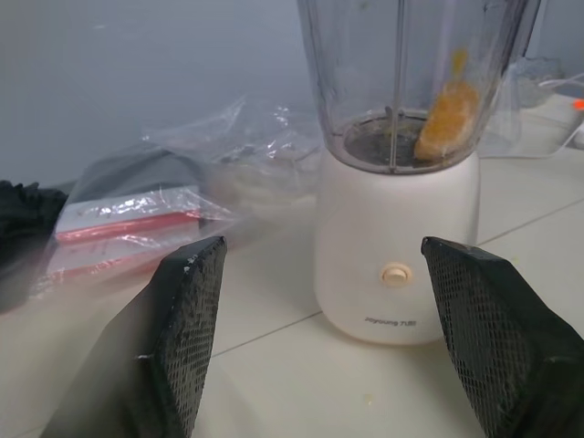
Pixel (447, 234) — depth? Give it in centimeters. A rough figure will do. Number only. 25
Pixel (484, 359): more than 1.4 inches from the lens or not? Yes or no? yes
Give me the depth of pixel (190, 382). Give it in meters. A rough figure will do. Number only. 0.07
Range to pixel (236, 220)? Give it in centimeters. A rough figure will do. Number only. 44
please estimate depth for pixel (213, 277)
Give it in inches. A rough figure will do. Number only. 4
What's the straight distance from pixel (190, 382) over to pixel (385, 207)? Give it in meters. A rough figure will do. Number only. 0.19
